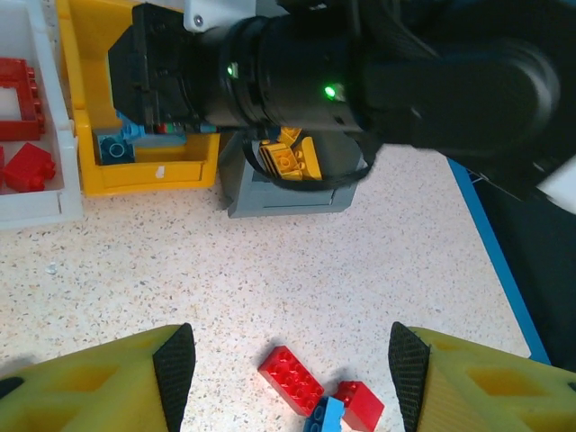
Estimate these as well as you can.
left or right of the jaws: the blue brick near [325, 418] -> Right
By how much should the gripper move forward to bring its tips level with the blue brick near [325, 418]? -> Roughly 14.0 cm
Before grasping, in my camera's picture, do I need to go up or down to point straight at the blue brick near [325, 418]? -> Down
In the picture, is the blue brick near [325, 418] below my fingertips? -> Yes
